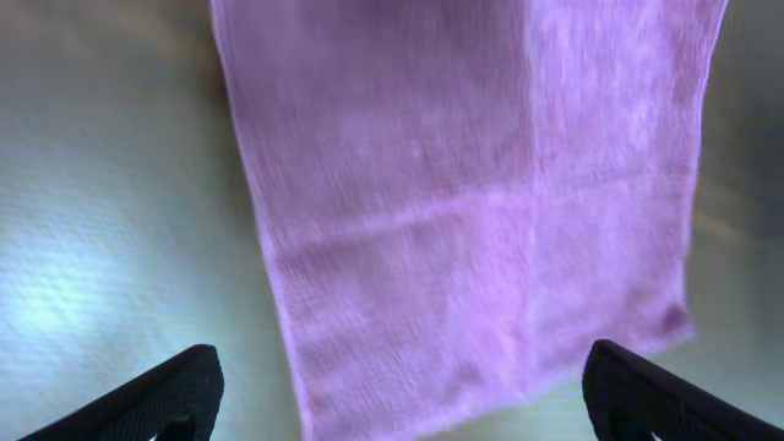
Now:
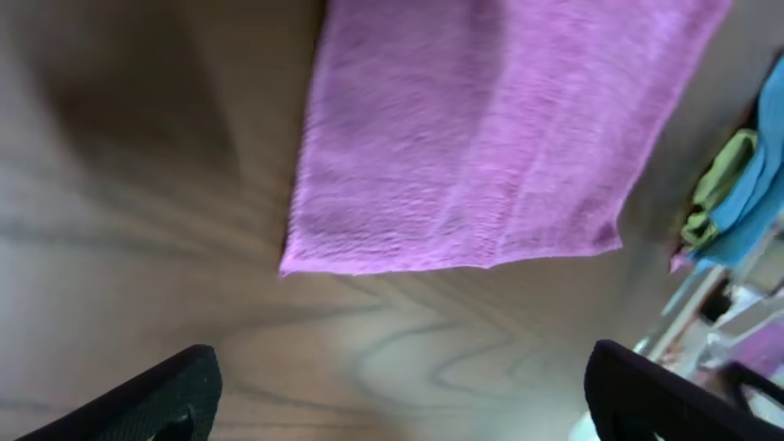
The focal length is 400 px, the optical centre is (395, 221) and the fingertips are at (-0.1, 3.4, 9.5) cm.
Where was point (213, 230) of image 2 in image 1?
out of view
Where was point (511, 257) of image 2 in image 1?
[555, 381]
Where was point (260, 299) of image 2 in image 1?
out of view
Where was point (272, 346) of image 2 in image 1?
out of view
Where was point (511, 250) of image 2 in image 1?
[552, 374]
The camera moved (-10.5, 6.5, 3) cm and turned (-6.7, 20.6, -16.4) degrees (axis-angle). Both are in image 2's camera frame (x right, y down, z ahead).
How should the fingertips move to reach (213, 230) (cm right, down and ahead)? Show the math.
In image 1: out of view, so can't triangulate
Depth by eye ≈ 14.1 cm
Right of the camera = (x - centre x) · depth / focal length = (213 - 395) · 14.1 / 400 = -6.4 cm
Down from the camera = (y - centre y) · depth / focal length = (230 - 221) · 14.1 / 400 = 0.3 cm
Offset = (right, down, depth) - fingertips = (-6.4, 0.3, 14.1) - (-0.1, 3.4, 9.5) = (-6.3, -3.1, 4.6) cm
Would closing now pinch that exact spot? no
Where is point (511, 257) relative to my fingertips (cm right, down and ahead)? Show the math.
In image 1: (555, 381)
Lens distortion: small
Without the rotation = (555, 381) rotated by (6.7, -20.6, 16.4) degrees = (362, 337)
Shift in x = 362 - 511 = -149 px
Pixels from centre = 362 - 395 = -33 px
Depth = (focal length · move right - pixels from centre · move ahead) / shift = (400 · (-10.5) - (-33) · 3) / (-149) = (-4200 - (-99)) / (-149) = -4101 / (-149) = 27.5 cm
Right of the camera = (x - centre x) · depth / focal length = (511 - 395) · 27.5 / 400 = 8.0 cm
Down from the camera = (y - centre y) · depth / focal length = (257 - 221) · 27.5 / 400 = 2.5 cm
Offset = (right, down, depth) - fingertips = (8.0, 2.5, 27.5) - (-0.1, 3.4, 9.5) = (8.1, -0.9, 18.0) cm
Would closing now pinch that exact spot? no
